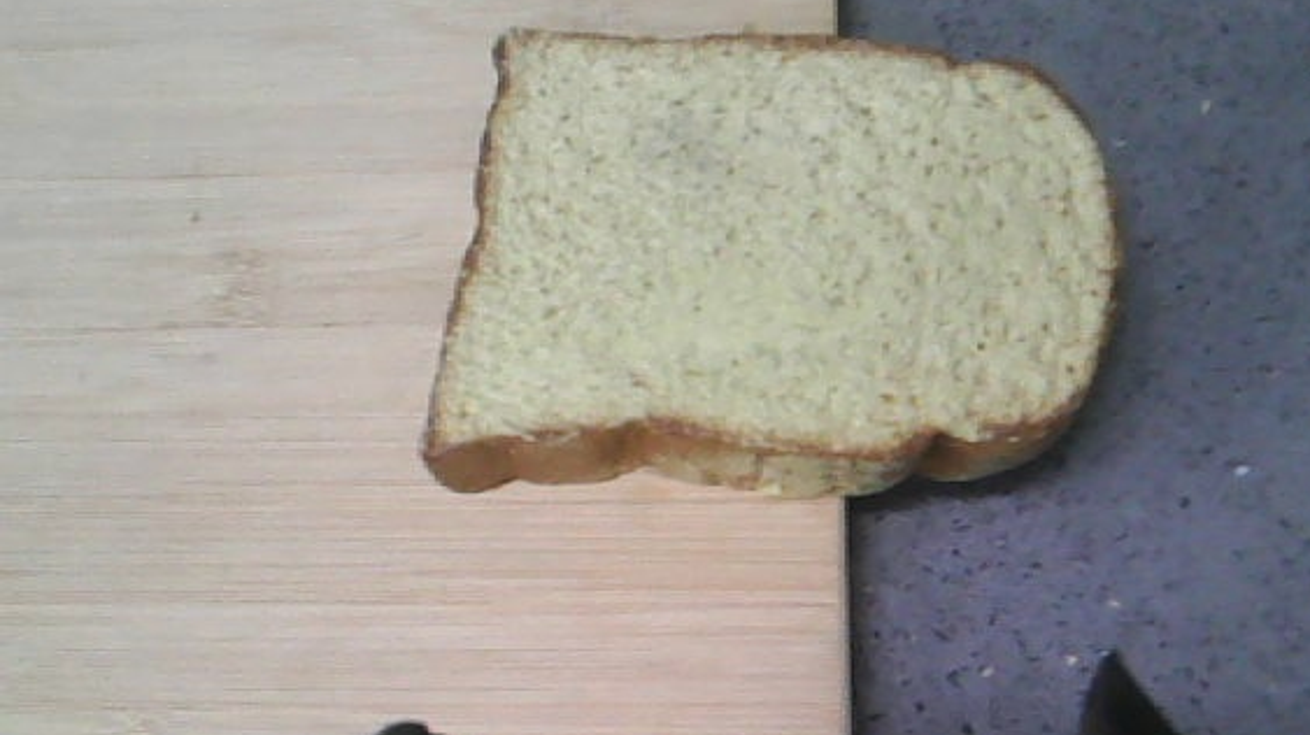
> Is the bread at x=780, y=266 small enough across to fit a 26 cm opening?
Yes.
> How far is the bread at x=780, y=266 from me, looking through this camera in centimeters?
24.4 cm.
